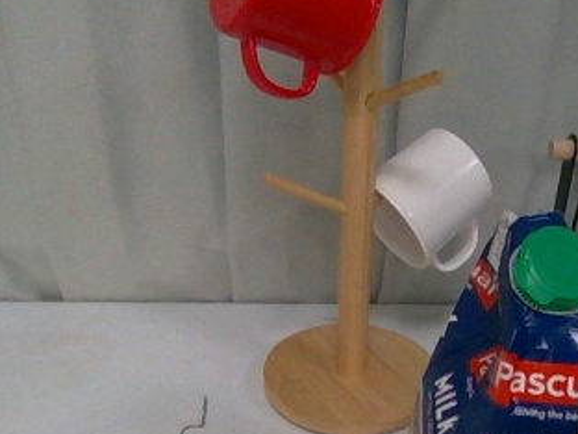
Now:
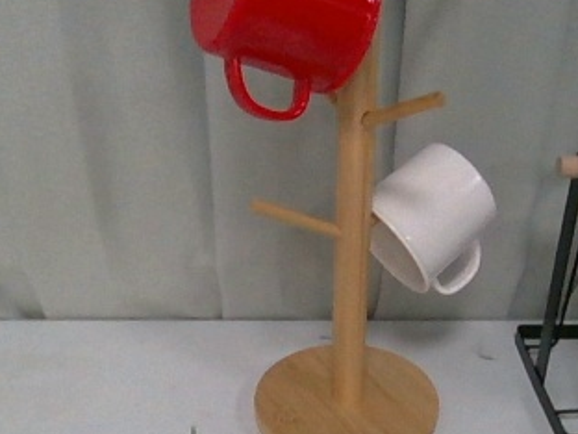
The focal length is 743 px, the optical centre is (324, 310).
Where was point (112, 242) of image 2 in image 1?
[129, 224]
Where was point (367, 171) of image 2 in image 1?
[371, 151]
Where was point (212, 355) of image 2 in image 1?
[222, 333]
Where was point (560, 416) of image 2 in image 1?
hidden
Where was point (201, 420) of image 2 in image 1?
[212, 391]
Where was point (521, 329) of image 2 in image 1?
hidden
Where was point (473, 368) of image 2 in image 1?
hidden
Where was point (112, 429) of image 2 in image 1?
[128, 398]
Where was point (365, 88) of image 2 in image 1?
[370, 71]
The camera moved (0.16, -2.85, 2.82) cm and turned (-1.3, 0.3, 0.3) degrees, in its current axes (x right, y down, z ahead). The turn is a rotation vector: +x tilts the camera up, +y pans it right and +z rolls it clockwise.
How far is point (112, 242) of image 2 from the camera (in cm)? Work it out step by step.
Same point in image 1: (129, 224)
Lens distortion: small
With the camera's turn undone = (129, 224) rotated by (1.3, -0.3, -0.3) degrees = (124, 208)
Parallax in y = 208 - 242 = -34 px
Pixels from centre = 208 - 310 = -102 px
Depth = (focal length * move down - pixels from centre * move ahead) / parallax = (743 * (-2.85) - (-102) * 2.82) / (-34) = (-2117.55 - (-287.64)) / (-34) = -1829.91 / (-34) = 53.8 cm
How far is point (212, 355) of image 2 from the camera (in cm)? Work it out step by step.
Same point in image 1: (222, 333)
Lens distortion: small
With the camera's turn undone = (222, 333) rotated by (1.3, -0.3, -0.3) degrees = (218, 317)
Parallax in y = 317 - 355 = -38 px
Pixels from centre = 317 - 310 = 7 px
Depth = (focal length * move down - pixels from centre * move ahead) / parallax = (743 * (-2.85) - 7 * 2.82) / (-38) = (-2117.55 - 19.74) / (-38) = -2137.29 / (-38) = 56.2 cm
